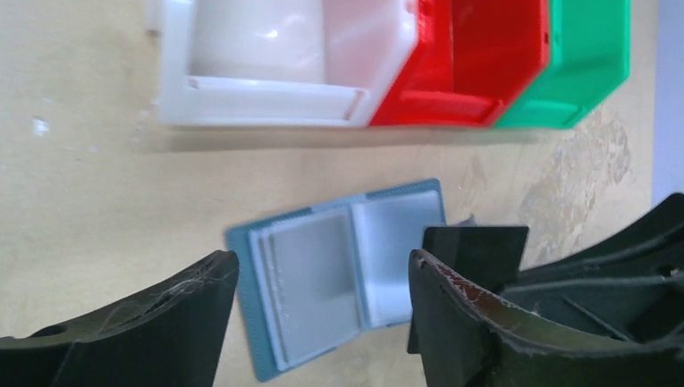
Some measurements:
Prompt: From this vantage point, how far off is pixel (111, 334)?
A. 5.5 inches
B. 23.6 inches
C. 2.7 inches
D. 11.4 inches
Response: C

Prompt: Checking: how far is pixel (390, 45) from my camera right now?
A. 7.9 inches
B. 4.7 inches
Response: A

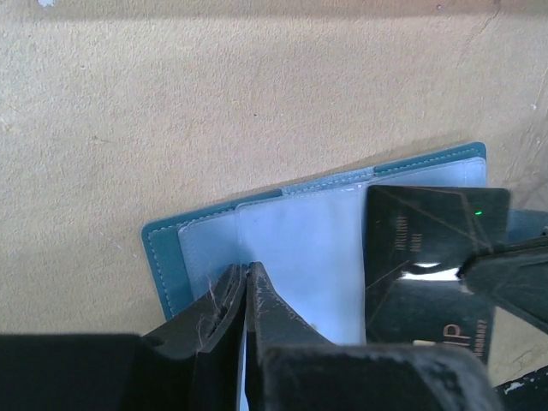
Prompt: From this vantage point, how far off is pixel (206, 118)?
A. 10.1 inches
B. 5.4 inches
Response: B

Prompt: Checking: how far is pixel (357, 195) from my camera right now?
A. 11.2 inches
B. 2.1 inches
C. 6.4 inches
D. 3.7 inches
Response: C

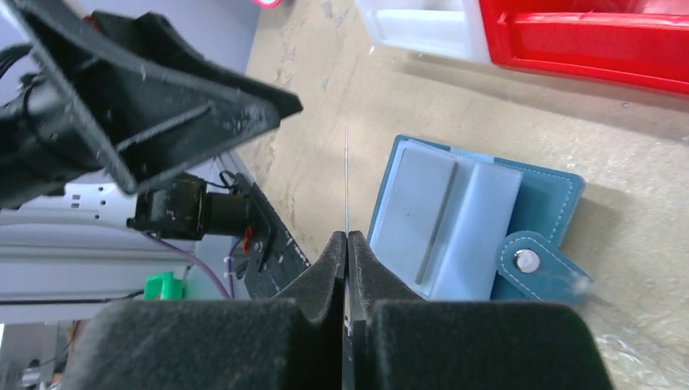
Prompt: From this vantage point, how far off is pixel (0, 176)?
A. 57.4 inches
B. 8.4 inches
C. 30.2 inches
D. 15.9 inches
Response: B

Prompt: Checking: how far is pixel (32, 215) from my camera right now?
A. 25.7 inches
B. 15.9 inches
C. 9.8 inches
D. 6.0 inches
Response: B

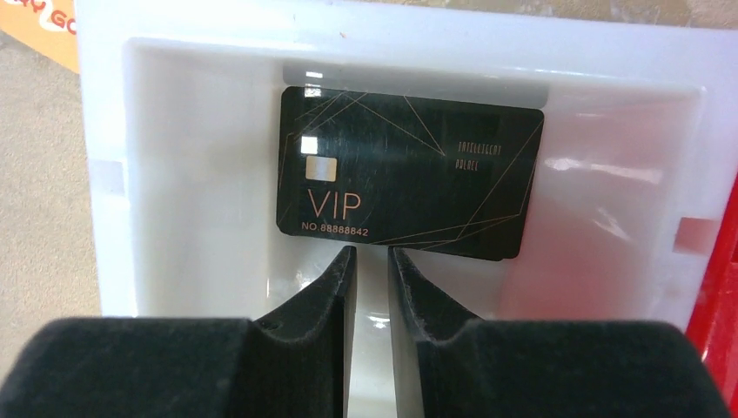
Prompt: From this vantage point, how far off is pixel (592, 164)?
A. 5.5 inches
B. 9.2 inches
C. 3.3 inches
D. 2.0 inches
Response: A

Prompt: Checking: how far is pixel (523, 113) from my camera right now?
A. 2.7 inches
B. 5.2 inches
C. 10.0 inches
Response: B

